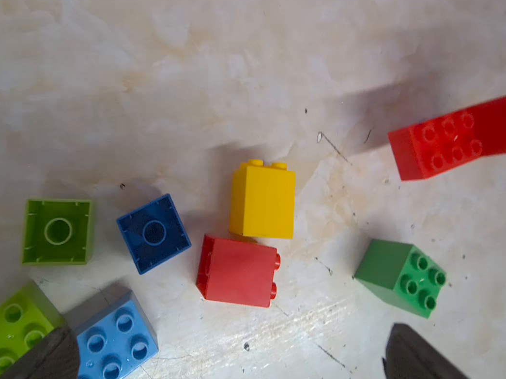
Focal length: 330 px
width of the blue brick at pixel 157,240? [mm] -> I'd put it at 32 mm.
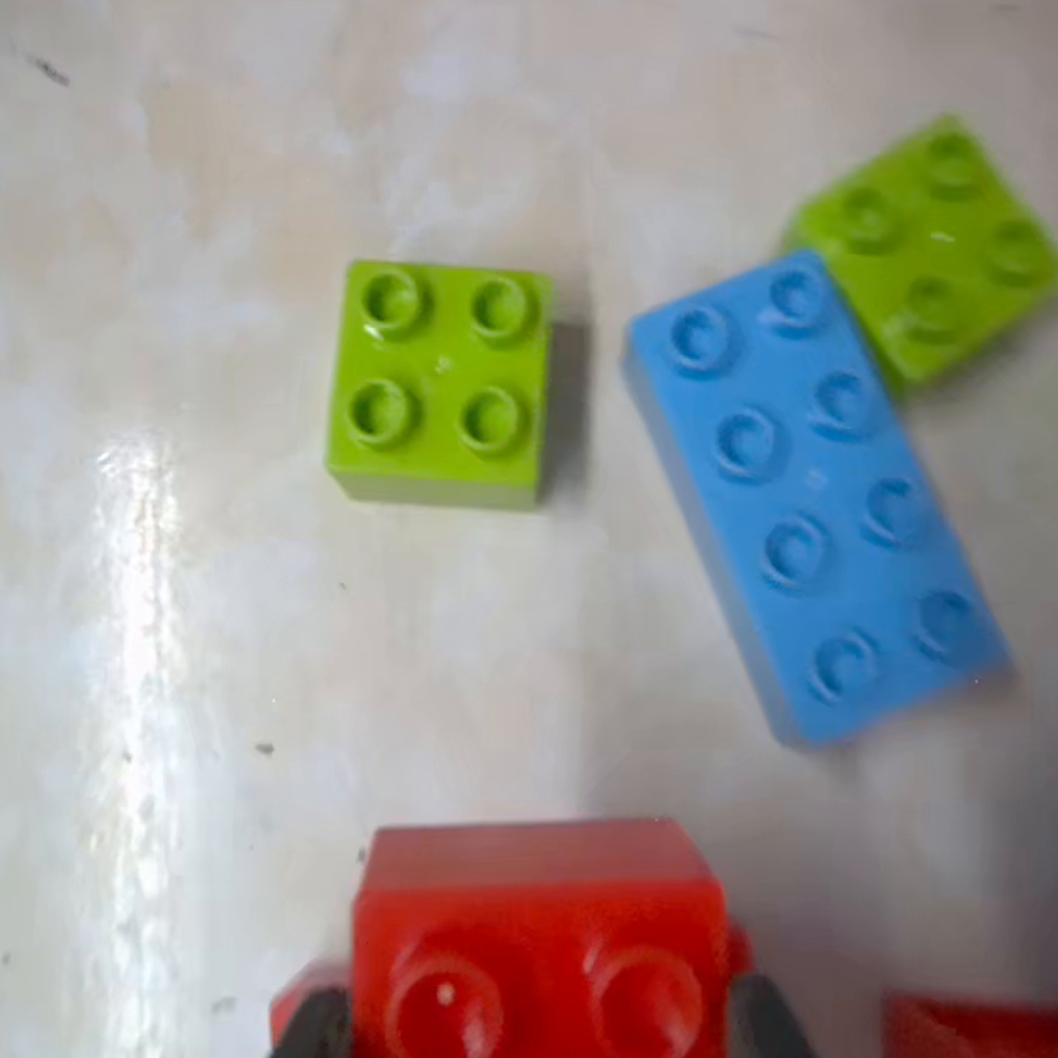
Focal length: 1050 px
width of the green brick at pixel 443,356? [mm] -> I'd put it at 31 mm.
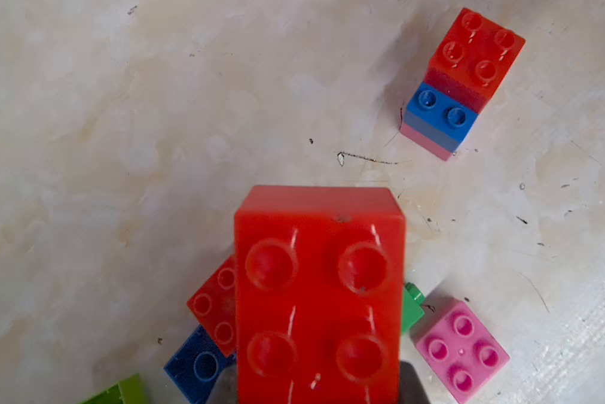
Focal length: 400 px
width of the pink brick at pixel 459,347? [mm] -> I'd put it at 32 mm.
